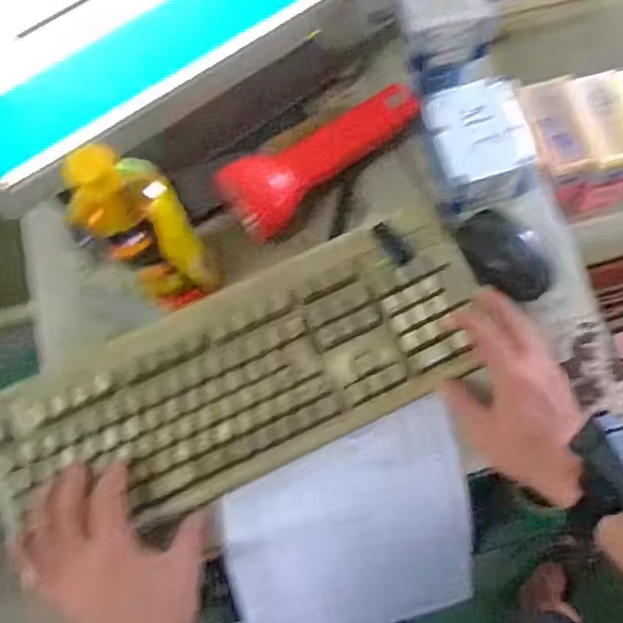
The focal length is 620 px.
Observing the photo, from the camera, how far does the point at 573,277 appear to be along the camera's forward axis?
0.57 meters

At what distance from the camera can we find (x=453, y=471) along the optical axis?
52.6cm

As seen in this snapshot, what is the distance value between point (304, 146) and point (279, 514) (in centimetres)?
33.8

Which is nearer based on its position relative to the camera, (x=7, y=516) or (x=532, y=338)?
(x=532, y=338)

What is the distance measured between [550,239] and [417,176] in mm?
148

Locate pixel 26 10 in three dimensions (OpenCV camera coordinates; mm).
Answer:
(-201, -213, 476)

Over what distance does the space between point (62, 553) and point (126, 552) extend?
60 mm

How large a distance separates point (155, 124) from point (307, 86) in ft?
0.57

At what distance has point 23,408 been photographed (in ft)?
1.86

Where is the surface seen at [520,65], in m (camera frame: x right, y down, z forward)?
(0.290, -0.341, 0.859)

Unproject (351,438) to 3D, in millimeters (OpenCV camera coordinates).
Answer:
(35, 112, 540)

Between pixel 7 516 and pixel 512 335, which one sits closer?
pixel 512 335

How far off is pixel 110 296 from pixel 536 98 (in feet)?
1.80

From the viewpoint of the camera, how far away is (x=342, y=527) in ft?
1.74

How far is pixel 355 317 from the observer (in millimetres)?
561

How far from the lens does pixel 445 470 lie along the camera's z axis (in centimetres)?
52.7

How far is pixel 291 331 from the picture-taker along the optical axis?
22.21 inches

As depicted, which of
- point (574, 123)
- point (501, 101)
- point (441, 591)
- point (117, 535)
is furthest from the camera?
point (574, 123)

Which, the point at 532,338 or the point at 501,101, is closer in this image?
the point at 532,338

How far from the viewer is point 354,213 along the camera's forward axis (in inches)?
24.85

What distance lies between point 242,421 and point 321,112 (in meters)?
0.35

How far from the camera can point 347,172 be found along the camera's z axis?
64.7 centimetres

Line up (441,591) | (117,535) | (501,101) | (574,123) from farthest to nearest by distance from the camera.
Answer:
(574,123)
(501,101)
(441,591)
(117,535)
